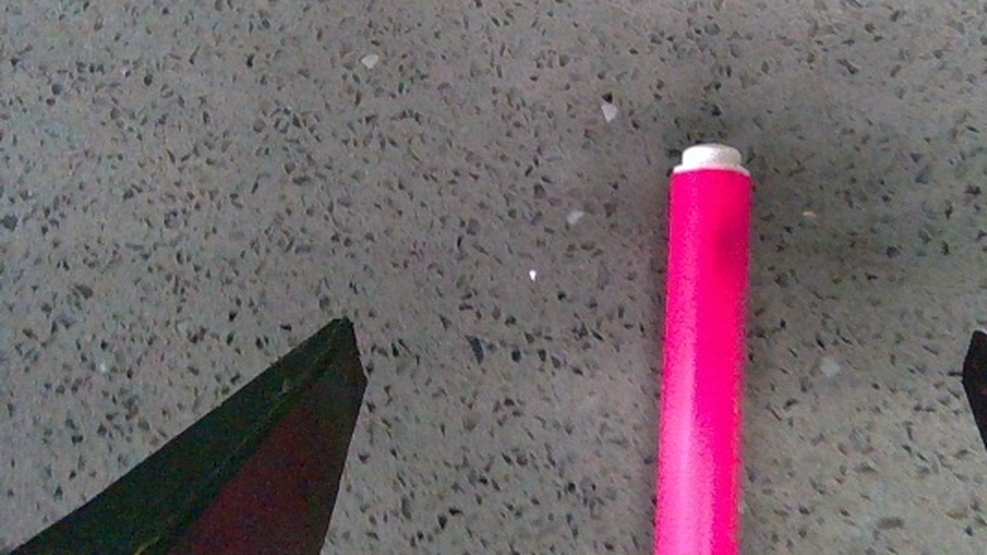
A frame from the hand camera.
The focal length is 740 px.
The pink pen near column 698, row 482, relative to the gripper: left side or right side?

Right.

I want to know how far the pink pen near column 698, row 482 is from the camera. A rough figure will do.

127 mm.

